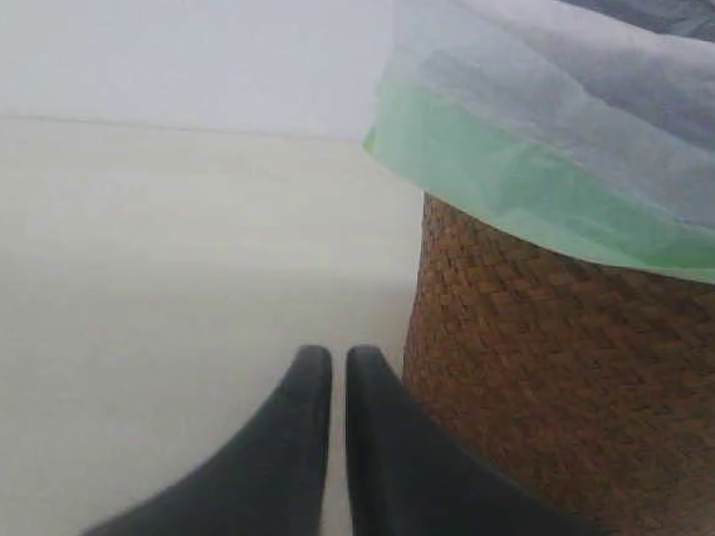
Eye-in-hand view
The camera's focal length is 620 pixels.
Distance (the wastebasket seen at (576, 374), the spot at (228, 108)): 19.5 inches.
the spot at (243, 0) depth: 22.7 inches.
